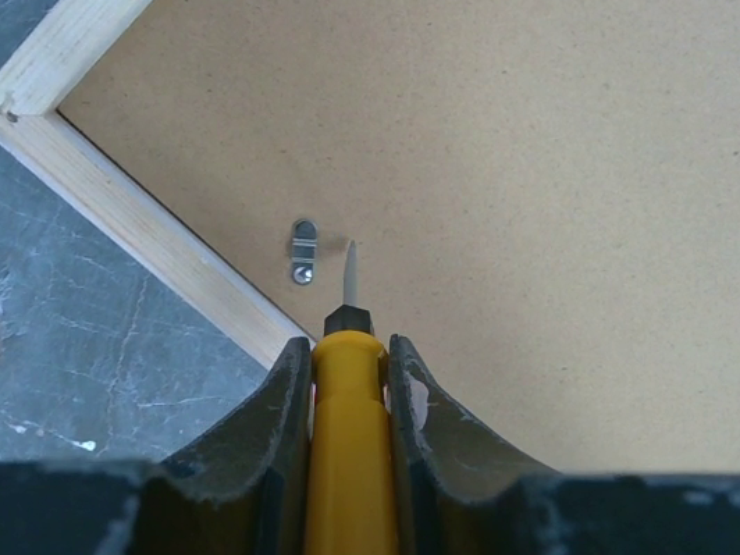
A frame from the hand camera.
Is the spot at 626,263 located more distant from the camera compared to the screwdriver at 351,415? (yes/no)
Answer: Yes.
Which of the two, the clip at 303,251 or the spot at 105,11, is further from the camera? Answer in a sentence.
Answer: When the clip at 303,251 and the spot at 105,11 are compared by camera distance, the farther is the clip at 303,251.
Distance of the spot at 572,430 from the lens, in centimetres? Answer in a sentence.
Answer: Relative to the camera, the spot at 572,430 sits at a depth of 23.9 cm.
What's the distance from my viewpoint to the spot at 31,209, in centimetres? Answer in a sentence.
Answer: The range from the camera to the spot at 31,209 is 19.3 cm.
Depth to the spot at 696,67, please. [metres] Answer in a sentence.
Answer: From the lens, the spot at 696,67 is about 0.195 m away.
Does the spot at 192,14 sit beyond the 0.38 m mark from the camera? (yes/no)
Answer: No.
